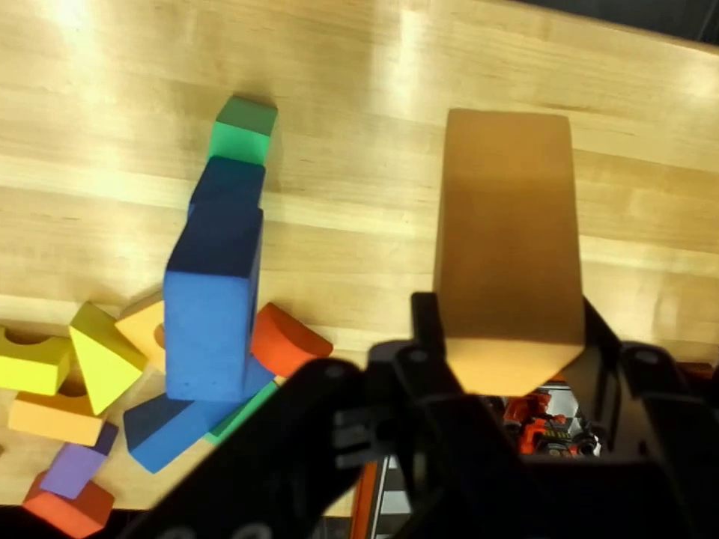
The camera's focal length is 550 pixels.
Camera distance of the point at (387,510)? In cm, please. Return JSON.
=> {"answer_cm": 64.9}
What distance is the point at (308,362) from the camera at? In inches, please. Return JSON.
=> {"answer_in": 4.8}
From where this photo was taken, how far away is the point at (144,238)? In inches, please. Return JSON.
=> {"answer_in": 18.9}
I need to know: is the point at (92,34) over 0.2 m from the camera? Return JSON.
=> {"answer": true}
